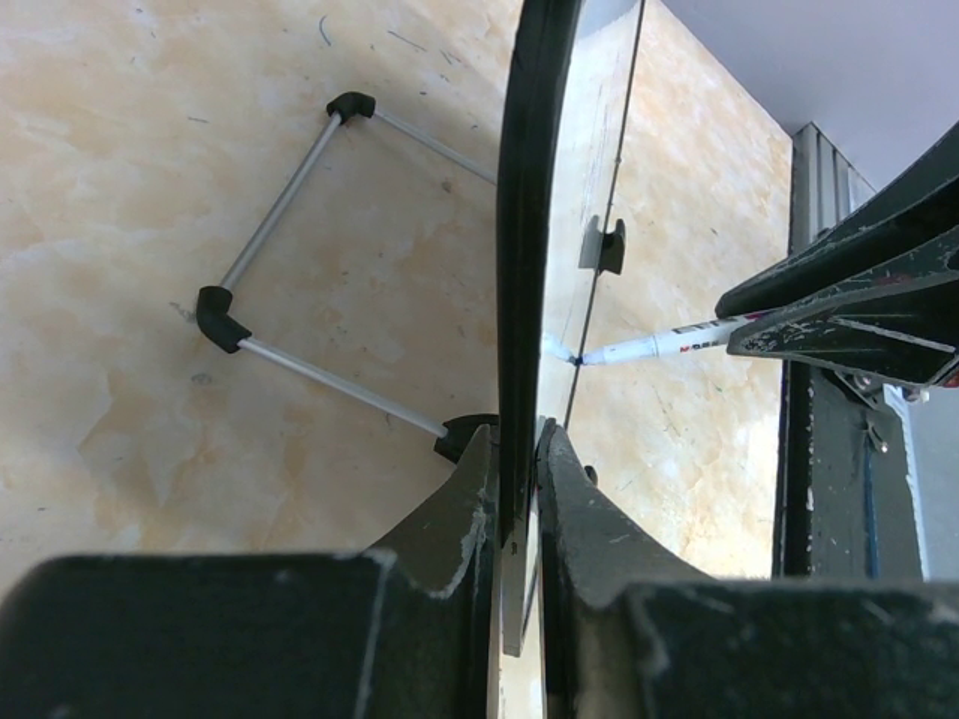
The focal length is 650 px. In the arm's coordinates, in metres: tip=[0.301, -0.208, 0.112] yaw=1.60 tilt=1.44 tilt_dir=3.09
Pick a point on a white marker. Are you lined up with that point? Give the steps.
White marker: pixel (693, 337)
Spot straight below the gripper: (364, 551)
Gap right in the picture: about 0.094 m
Gap up in the picture: about 0.077 m
Picture right, in the arm's axes = (cos(yaw), sin(yaw)) = (cos(1.60), sin(1.60)) = (-0.029, 1.000)
Picture up, in the arm's axes = (-sin(yaw), cos(yaw)) = (-1.000, -0.029)
Move = gap right * picture right + gap up * picture up = 0.094 * (-0.029, 1.000) + 0.077 * (-1.000, -0.029) = (-0.080, 0.092) m
New position = tip + move = (0.301, -0.208) + (-0.080, 0.092) = (0.221, -0.116) m
Distance to move = sqrt((-0.080)^2 + 0.092^2) = 0.122 m
Lined up (within 0.02 m)? 0.122 >= 0.02, so no
